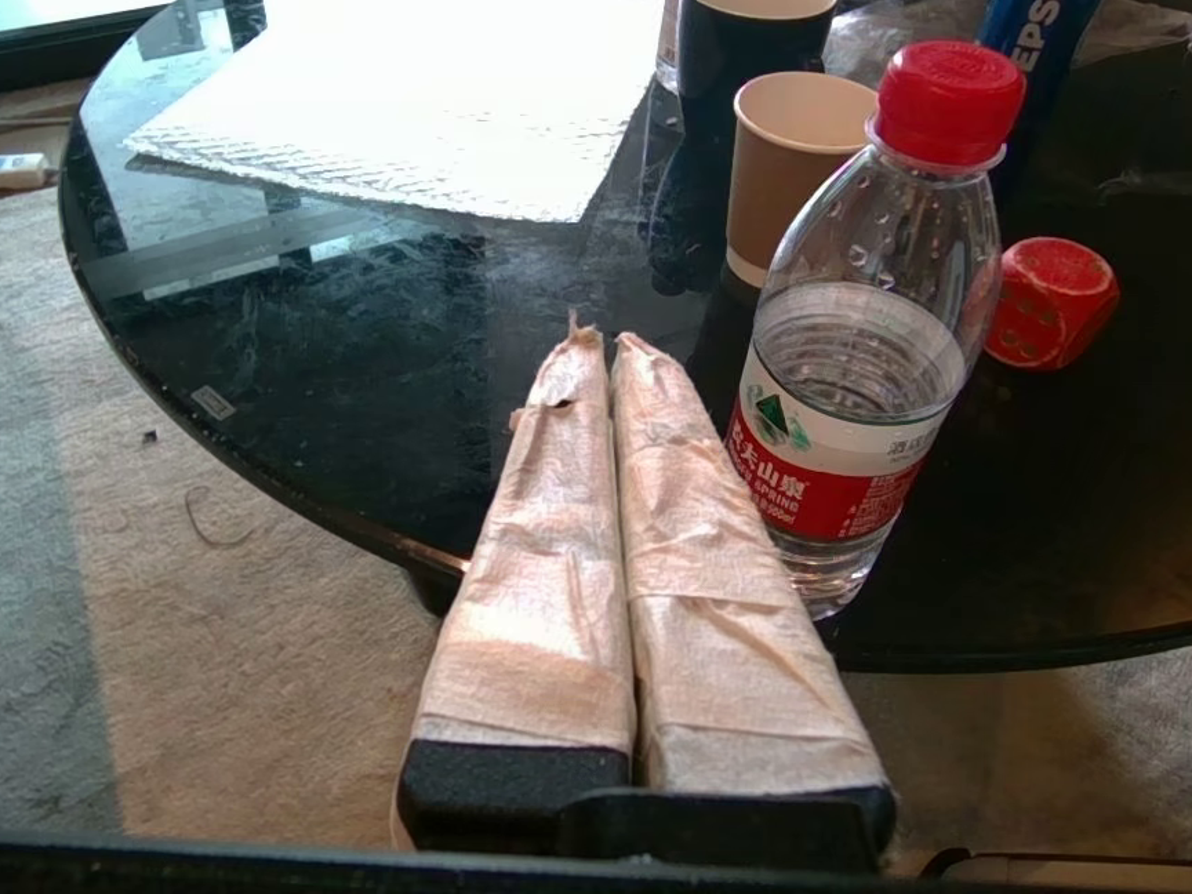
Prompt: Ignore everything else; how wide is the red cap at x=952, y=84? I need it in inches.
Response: 1.2 in

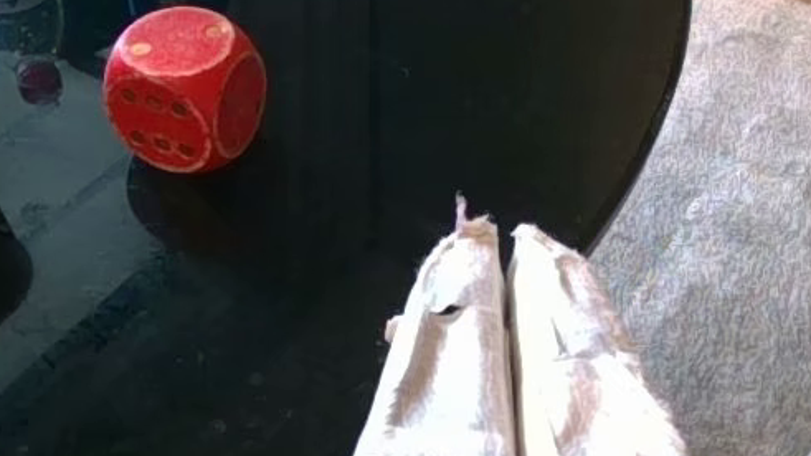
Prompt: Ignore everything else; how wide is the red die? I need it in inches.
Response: 2.6 in

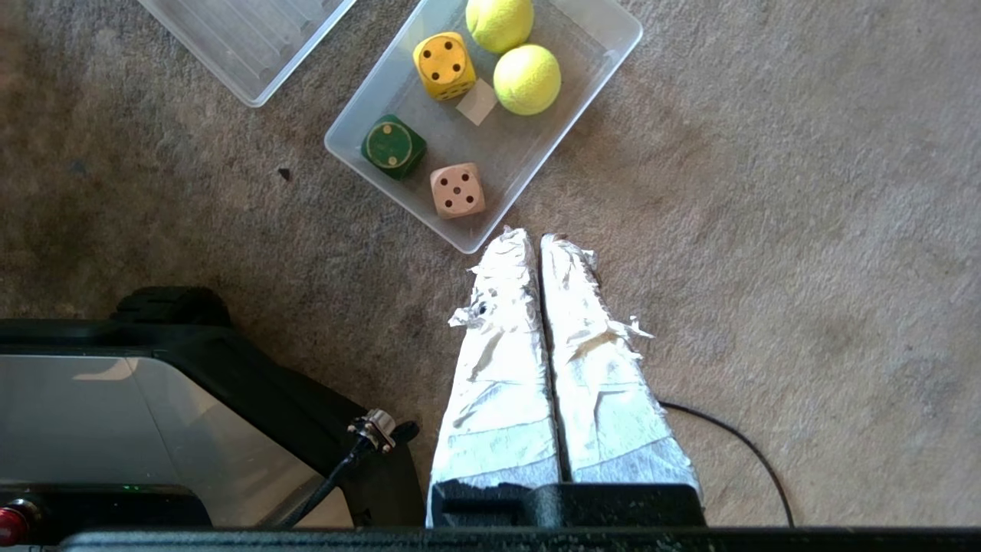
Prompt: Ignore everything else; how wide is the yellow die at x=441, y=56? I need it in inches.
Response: 2.1 in

